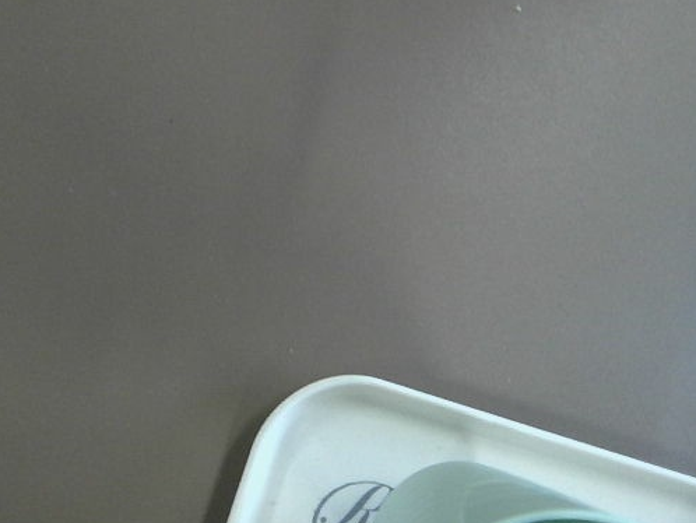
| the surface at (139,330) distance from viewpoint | 8.6 in. |
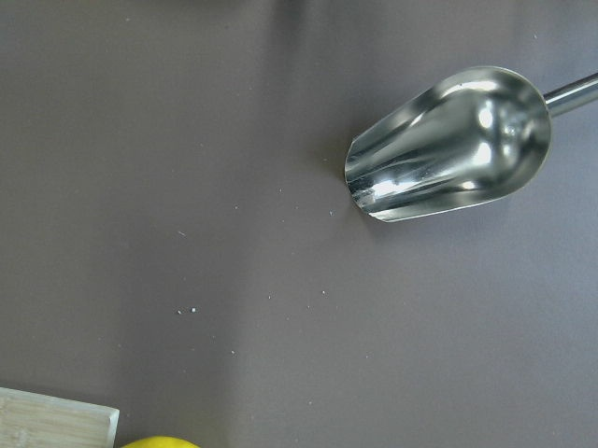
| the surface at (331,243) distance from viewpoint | 13.6 in. |
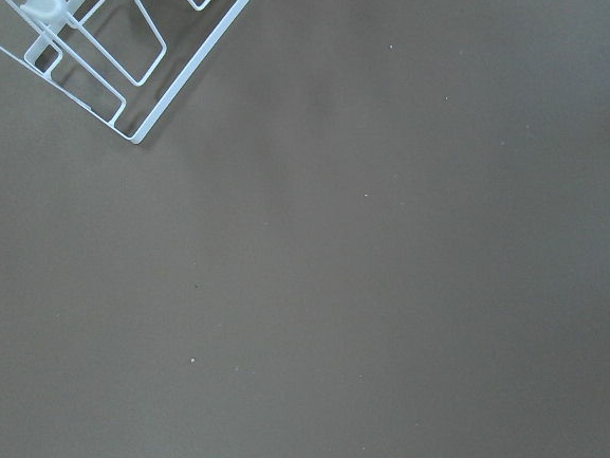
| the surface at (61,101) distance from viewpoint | 17.7 in. |
